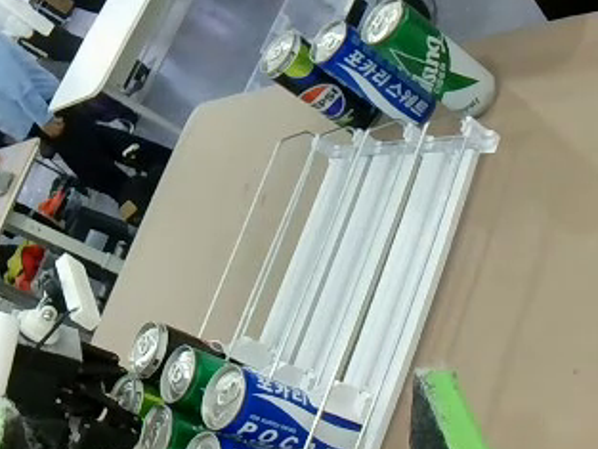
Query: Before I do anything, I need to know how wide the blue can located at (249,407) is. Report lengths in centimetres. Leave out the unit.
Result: 5.1
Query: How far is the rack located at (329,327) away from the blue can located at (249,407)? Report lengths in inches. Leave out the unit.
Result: 7.4
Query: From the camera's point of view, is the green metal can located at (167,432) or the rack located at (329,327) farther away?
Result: rack
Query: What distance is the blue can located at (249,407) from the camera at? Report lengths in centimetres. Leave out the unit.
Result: 49.5
